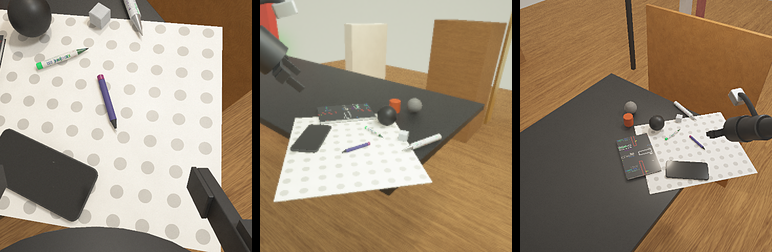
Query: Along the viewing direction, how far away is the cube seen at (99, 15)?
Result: Approximately 361mm
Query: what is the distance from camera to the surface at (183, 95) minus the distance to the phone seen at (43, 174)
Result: Approximately 52mm
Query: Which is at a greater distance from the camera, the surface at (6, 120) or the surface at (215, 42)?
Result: The surface at (215, 42)
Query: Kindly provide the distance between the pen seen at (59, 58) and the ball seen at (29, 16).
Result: Approximately 71mm
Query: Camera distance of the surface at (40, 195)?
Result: Approximately 297mm
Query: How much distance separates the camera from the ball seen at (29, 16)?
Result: Approximately 320mm
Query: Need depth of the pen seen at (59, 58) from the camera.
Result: Approximately 354mm
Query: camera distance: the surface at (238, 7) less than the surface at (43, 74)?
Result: No
